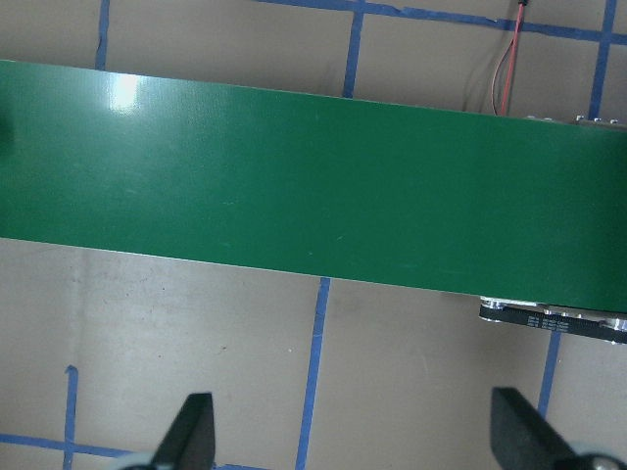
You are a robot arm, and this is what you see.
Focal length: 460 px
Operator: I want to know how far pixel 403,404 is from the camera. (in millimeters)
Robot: 469 millimeters
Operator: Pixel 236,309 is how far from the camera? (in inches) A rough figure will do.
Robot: 18 inches
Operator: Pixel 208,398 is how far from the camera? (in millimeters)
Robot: 140 millimeters
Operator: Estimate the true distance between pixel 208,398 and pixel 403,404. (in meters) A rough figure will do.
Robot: 0.37 meters
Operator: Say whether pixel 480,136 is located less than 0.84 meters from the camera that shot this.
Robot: yes
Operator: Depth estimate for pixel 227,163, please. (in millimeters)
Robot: 378 millimeters
